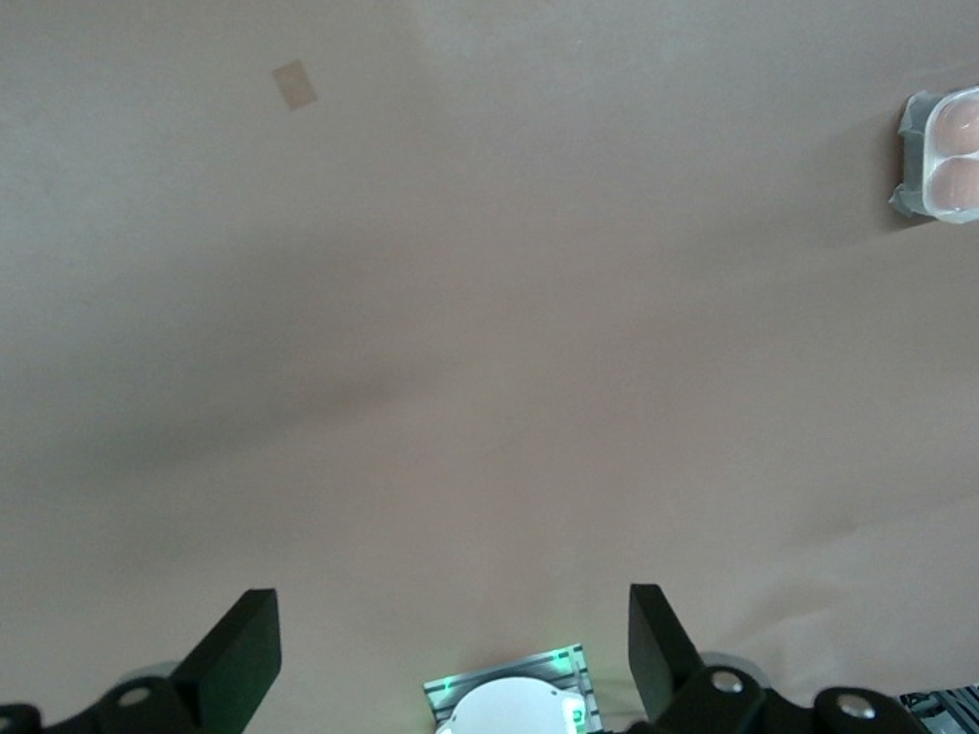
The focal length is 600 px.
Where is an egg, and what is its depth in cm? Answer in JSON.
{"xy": [956, 123], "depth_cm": 45.7}
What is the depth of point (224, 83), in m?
0.437
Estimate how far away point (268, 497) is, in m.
0.577
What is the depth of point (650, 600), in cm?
13.7
